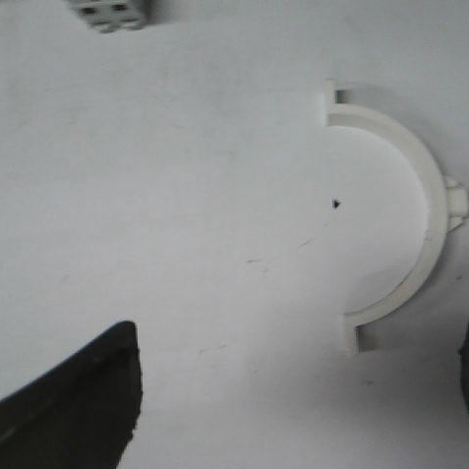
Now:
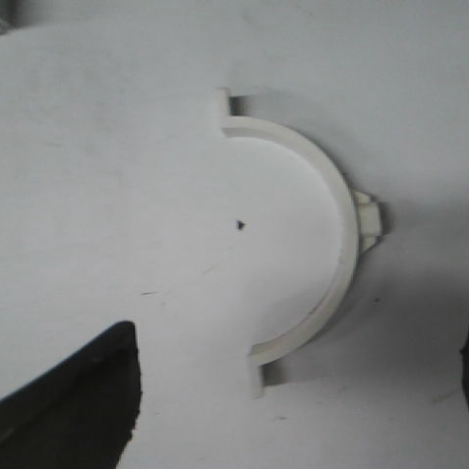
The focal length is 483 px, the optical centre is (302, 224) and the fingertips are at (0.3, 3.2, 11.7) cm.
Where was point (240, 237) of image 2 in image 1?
[335, 215]
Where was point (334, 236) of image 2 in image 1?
[420, 217]
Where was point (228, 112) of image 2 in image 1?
[335, 100]
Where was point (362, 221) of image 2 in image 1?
[451, 201]
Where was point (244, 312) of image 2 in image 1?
[336, 282]
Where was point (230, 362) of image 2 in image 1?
[323, 327]
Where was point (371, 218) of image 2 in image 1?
[459, 199]
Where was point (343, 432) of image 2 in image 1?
[425, 398]
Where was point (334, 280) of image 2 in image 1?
[421, 257]
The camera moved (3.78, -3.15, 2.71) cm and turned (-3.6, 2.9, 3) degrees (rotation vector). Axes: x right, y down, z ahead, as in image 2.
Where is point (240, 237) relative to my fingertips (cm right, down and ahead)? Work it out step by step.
Match in image 1: (335, 215)
Lens distortion: small
With the camera's turn undone = (335, 215) rotated by (3.6, -2.9, -3) degrees = (309, 184)
Disparity in x = 309 - 240 = 69 px
Pixels from centre = 309 - 302 = 7 px
Depth = (focal length * move right - pixels from centre * move ahead) / disparity = (483 * 3.78 - 7 * 2.71) / 69 = (1825.74 - 18.97) / 69 = 1806.77 / 69 = 26.2 cm
Right of the camera = (x - centre x) * depth / focal length = (240 - 302) * 26.2 / 483 = -3.4 cm
Down from the camera = (y - centre y) * depth / focal length = (237 - 224) * 26.2 / 483 = 0.7 cm
Offset = (right, down, depth) - fingertips = (-3.4, 0.7, 26.2) - (0.3, 3.2, 11.7) = (-3.7, -2.5, 14.5) cm
If I closed now, would that point be between the fingertips? no
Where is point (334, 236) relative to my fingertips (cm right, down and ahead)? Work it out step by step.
Match in image 1: (420, 217)
Lens distortion: small
With the camera's turn undone = (420, 217) rotated by (3.6, -2.9, -3) degrees = (393, 181)
Disparity in x = 393 - 334 = 59 px
Pixels from centre = 393 - 302 = 91 px
Depth = (focal length * move right - pixels from centre * move ahead) / disparity = (483 * 3.78 - 91 * 2.71) / 59 = (1825.74 - 246.61) / 59 = 1579.13 / 59 = 26.8 cm
Right of the camera = (x - centre x) * depth / focal length = (334 - 302) * 26.8 / 483 = 1.8 cm
Down from the camera = (y - centre y) * depth / focal length = (236 - 224) * 26.8 / 483 = 0.7 cm
Offset = (right, down, depth) - fingertips = (1.8, 0.7, 26.8) - (0.3, 3.2, 11.7) = (1.5, -2.5, 15.1) cm
If I closed now, would that point be between the fingertips? no
